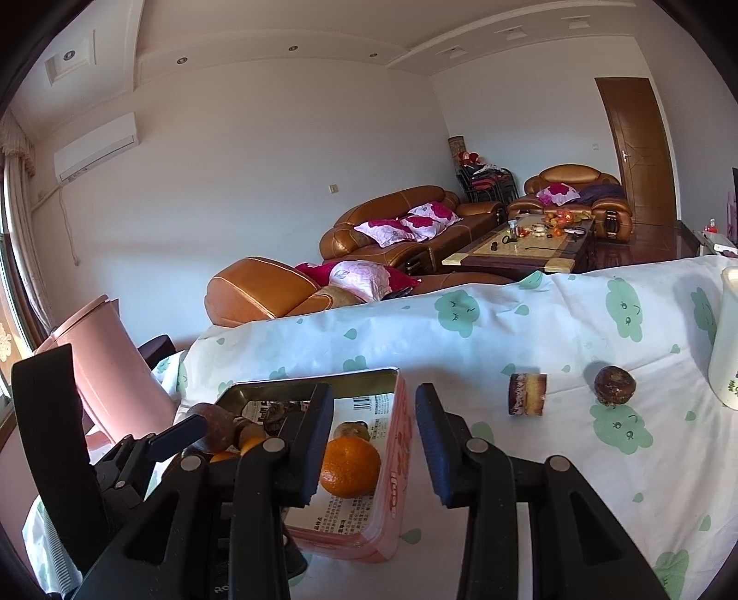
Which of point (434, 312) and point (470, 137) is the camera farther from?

point (470, 137)

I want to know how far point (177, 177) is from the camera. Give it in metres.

1.74

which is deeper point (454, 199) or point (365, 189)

point (454, 199)

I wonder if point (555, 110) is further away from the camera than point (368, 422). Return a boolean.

True

